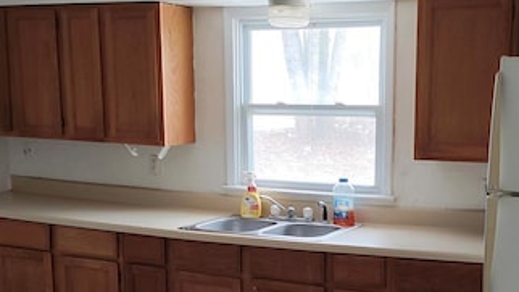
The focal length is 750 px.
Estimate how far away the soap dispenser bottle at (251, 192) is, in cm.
405.1
